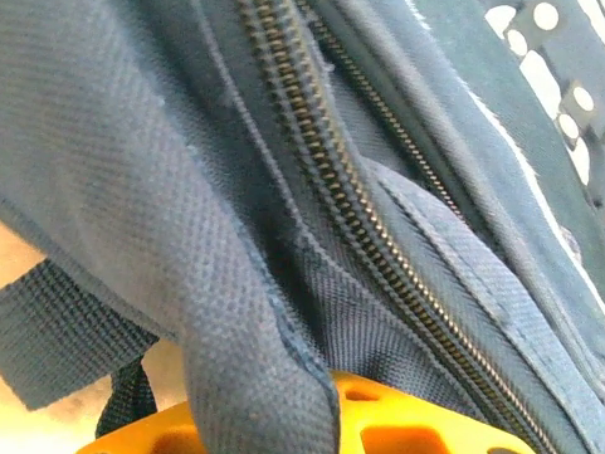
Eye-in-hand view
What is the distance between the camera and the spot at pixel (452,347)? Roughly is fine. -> 4 inches
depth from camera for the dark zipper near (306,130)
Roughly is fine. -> 3 inches
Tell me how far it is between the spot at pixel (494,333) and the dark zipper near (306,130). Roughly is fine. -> 2 inches
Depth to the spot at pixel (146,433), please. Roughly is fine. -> 3 inches
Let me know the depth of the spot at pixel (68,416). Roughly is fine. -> 5 inches
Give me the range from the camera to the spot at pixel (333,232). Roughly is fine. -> 3 inches
